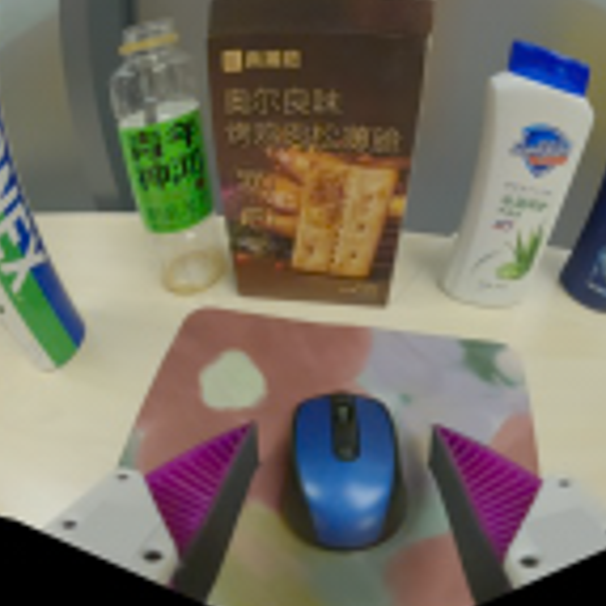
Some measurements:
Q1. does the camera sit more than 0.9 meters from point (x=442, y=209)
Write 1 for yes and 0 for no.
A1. 0

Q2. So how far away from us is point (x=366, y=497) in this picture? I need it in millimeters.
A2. 149 millimeters.

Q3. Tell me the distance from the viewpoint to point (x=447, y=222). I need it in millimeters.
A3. 451 millimeters.

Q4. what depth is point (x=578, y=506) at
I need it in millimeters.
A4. 70 millimeters.

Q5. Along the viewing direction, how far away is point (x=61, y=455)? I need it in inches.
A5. 7.8 inches.

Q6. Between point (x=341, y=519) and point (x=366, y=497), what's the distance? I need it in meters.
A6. 0.015 meters.

